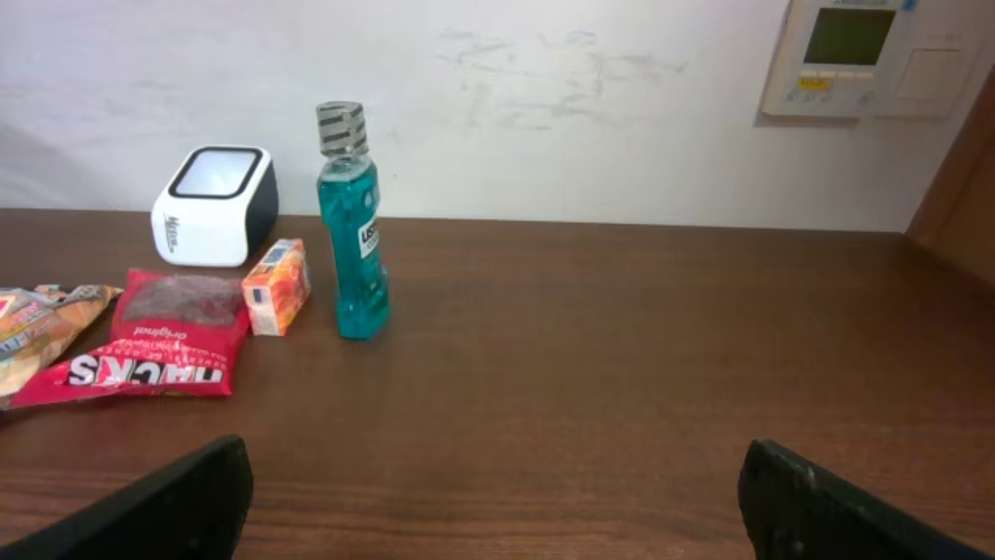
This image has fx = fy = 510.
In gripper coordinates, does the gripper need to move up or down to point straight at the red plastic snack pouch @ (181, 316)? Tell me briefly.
Shift down.
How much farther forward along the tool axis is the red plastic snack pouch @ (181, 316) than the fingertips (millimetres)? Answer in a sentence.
The approach-axis offset between the TCP and the red plastic snack pouch @ (181, 316) is 248 mm.
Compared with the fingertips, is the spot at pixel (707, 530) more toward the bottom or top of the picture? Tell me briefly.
The spot at pixel (707, 530) is closer to the bottom edge than the fingertips.
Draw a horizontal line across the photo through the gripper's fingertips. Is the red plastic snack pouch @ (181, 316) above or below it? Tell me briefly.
In the photo, the red plastic snack pouch @ (181, 316) is above the gripper's fingertips.
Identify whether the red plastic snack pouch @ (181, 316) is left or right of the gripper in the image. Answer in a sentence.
With respect to the fingers, the red plastic snack pouch @ (181, 316) is located on the left.
